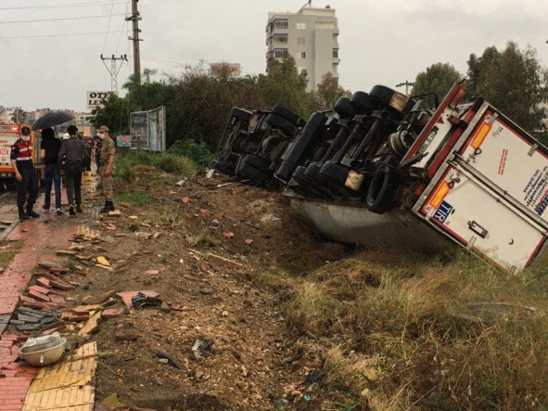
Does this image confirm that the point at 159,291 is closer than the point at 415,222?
Yes

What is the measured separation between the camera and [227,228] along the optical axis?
497 inches

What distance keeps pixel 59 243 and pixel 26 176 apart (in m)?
3.38

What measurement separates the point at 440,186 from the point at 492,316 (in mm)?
3195

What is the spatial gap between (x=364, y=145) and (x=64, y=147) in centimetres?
594

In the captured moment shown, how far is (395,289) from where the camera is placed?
6946mm

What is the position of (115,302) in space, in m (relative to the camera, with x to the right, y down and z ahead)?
(-1.58, 0.97, 6.67)

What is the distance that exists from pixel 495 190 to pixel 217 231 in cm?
532

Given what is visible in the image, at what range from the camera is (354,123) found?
37.2 ft

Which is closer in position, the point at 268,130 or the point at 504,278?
the point at 504,278

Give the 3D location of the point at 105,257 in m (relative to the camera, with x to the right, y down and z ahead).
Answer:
(-2.24, 0.69, 8.88)

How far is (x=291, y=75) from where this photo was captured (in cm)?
4688

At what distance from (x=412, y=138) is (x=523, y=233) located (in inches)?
77.5

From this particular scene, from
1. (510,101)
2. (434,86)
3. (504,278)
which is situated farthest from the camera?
(434,86)

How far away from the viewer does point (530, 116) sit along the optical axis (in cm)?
4534

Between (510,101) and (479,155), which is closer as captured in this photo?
(479,155)

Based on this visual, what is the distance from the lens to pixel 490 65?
53404 mm

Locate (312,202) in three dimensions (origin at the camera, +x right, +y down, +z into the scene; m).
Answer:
(0.68, -0.05, 11.65)

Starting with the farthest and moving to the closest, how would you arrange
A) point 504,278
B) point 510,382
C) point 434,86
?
point 434,86
point 504,278
point 510,382

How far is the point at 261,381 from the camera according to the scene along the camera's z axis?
5277 millimetres

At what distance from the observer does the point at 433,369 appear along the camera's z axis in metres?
4.83

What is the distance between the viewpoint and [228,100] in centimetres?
2718

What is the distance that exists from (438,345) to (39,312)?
3.87 metres
